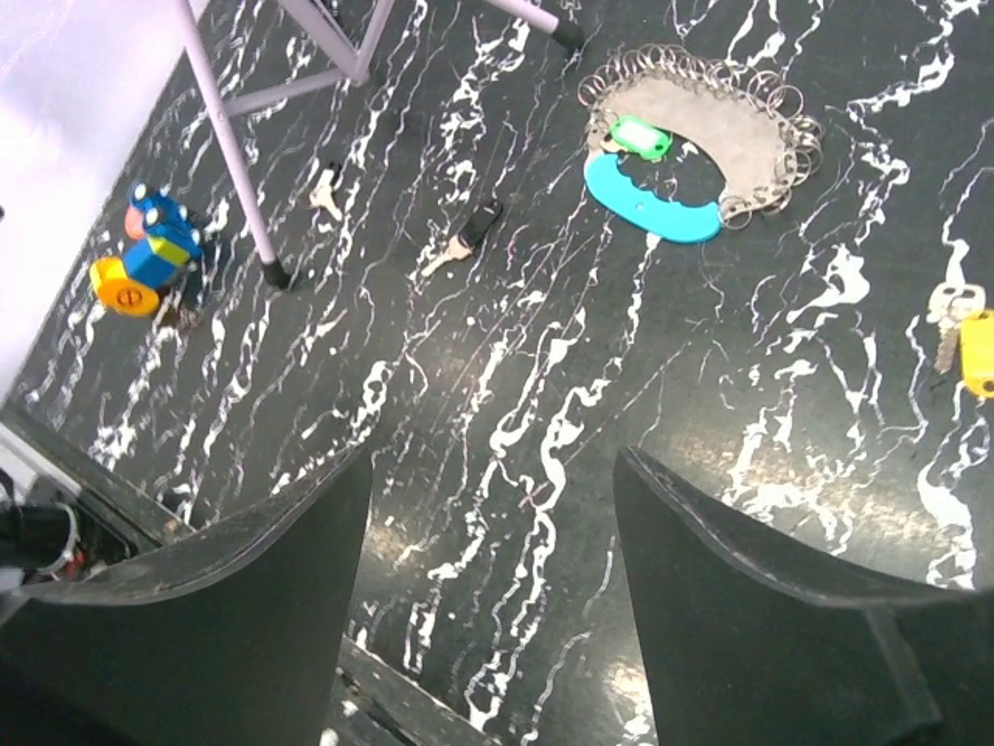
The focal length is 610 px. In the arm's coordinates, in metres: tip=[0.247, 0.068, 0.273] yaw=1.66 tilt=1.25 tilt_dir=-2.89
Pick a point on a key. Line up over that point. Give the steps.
Key: at (457, 252)
Spot straight below the gripper: (675, 544)
Offset right in the picture ≈ -0.154 m
Offset up in the picture ≈ 0.239 m
Picture right, in the arm's axes = (cos(yaw), sin(yaw)) = (cos(1.66), sin(1.66)) = (-0.089, 0.996)
Picture up, in the arm's axes = (-sin(yaw), cos(yaw)) = (-0.996, -0.089)
Move = offset right × picture right + offset up × picture up = -0.154 × (-0.089, 0.996) + 0.239 × (-0.996, -0.089) = (-0.224, -0.175) m
New position = tip + move = (0.247, 0.068) + (-0.224, -0.175) = (0.023, -0.107) m
Distance to move = √((-0.224)² + (-0.175)²) = 0.284 m
Already lined up (within 0.02 m)? 0.284 ≥ 0.02, so no
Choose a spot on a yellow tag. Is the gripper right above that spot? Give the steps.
Yellow tag: at (971, 345)
Spot straight below the gripper: (675, 544)
Offset right in the picture ≈ 0.171 m
Offset up in the picture ≈ 0.100 m
Picture right, in the arm's axes = (cos(yaw), sin(yaw)) = (cos(1.66), sin(1.66)) = (-0.089, 0.996)
Picture up, in the arm's axes = (-sin(yaw), cos(yaw)) = (-0.996, -0.089)
Move = offset right × picture right + offset up × picture up = 0.171 × (-0.089, 0.996) + 0.100 × (-0.996, -0.089) = (-0.115, 0.161) m
New position = tip + move = (0.247, 0.068) + (-0.115, 0.161) = (0.132, 0.229) m
Distance to move = √((-0.115)² + 0.161²) = 0.198 m
Lined up (within 0.02 m)? 0.198 ≥ 0.02, so no
